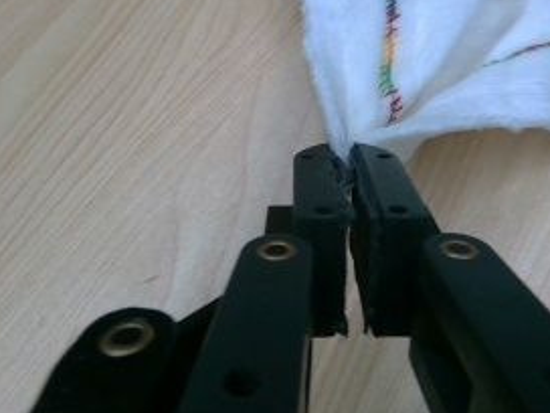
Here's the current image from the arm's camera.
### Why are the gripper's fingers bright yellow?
They're not yellow; they're black.

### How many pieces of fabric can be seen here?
There is one piece of fabric.

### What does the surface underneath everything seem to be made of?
It looks like light wood or a wood-grain laminate.

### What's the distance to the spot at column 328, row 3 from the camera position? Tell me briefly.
Maybe 141 mm.

